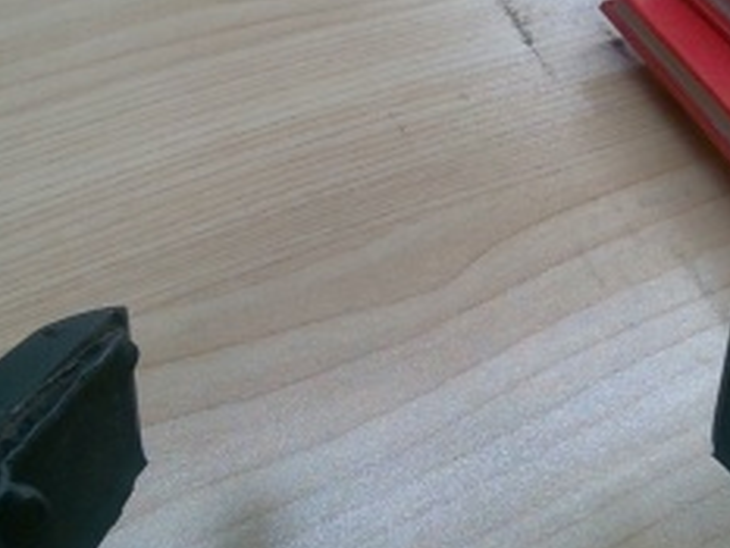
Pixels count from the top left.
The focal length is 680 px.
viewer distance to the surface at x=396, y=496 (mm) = 124
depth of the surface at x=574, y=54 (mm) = 181
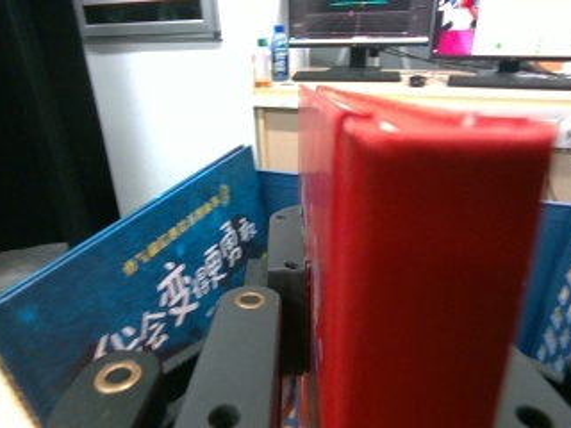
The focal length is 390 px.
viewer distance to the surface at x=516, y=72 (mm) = 1528
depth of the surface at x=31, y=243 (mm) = 1647
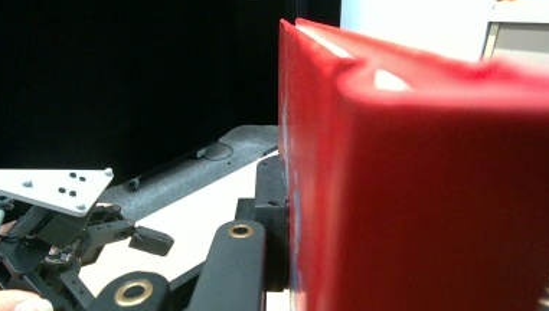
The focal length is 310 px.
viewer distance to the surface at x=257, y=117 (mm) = 1845
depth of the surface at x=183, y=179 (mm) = 1662
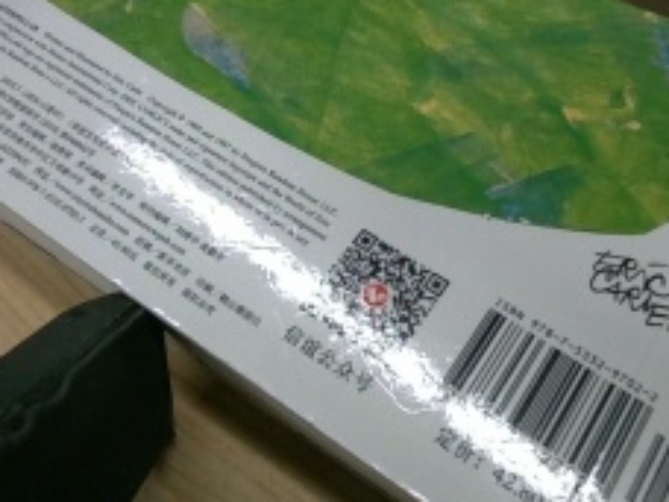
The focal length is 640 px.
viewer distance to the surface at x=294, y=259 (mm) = 82
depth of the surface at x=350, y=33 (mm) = 107
